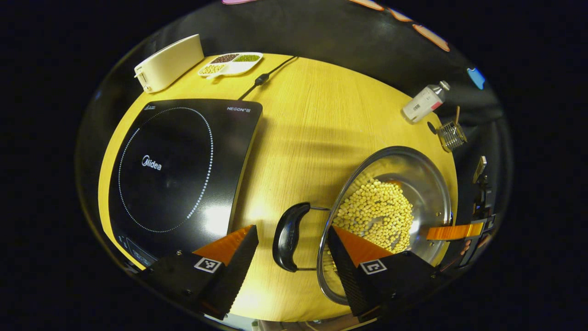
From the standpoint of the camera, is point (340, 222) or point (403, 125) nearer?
point (340, 222)

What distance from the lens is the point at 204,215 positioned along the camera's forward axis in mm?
130

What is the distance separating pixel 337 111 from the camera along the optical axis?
0.257 meters

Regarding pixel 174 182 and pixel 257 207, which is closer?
pixel 174 182

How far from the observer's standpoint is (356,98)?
0.277 meters

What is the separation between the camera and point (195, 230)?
0.123 metres

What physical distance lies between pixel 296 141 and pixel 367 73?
14.81 inches

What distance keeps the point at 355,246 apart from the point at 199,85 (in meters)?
0.419

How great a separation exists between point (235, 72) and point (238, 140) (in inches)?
9.20

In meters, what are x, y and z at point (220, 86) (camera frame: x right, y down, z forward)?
(-0.162, -0.200, 0.236)

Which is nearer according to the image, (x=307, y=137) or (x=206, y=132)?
(x=206, y=132)

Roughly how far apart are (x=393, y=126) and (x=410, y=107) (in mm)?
88

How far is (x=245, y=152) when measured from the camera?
0.522ft

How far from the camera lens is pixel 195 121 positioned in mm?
156

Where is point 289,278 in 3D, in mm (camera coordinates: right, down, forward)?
(-11, 188, 161)

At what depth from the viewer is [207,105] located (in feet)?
0.538

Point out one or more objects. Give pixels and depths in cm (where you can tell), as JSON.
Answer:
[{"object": "bottle", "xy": [425, 102]}, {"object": "white appliance", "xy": [167, 61]}, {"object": "black induction cooktop", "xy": [174, 170], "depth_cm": 13.5}, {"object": "steel pot", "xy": [427, 184]}, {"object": "small wire basket", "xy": [451, 135]}]

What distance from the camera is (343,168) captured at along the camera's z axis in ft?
0.740
